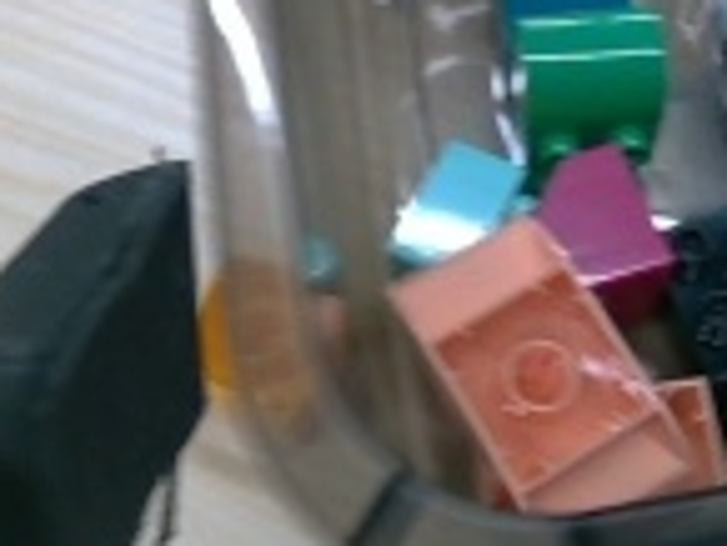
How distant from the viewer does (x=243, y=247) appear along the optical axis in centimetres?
13.3

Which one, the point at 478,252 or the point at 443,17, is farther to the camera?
the point at 443,17

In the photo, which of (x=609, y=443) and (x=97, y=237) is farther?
(x=609, y=443)

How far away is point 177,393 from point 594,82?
0.165m

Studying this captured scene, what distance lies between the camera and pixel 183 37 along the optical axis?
12.13 inches

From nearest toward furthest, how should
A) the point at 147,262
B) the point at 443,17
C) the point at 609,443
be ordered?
the point at 147,262 → the point at 609,443 → the point at 443,17

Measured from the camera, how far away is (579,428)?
0.669 ft

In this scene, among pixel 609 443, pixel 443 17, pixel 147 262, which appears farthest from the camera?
pixel 443 17

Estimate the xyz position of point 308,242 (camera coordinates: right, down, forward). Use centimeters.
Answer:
(-0.6, -0.4, 13.4)

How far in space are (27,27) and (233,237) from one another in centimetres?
20.8

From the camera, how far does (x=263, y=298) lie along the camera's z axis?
13.0cm

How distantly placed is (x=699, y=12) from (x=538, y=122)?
3.28 inches

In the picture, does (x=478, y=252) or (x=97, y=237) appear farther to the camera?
(x=478, y=252)

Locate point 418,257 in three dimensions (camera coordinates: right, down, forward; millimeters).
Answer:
(12, -4, 233)

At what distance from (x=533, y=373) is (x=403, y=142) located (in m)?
0.095

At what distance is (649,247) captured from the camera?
0.763ft

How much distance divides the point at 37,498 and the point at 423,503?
2.21 inches

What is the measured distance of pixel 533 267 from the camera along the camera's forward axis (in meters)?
0.213

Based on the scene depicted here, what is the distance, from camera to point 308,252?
133 millimetres

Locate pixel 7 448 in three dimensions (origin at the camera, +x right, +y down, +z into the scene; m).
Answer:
(-0.021, 0.010, 0.068)

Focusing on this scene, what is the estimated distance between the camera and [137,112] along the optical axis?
0.979 ft

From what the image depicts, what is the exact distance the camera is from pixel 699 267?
0.770 feet

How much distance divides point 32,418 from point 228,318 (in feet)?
0.205
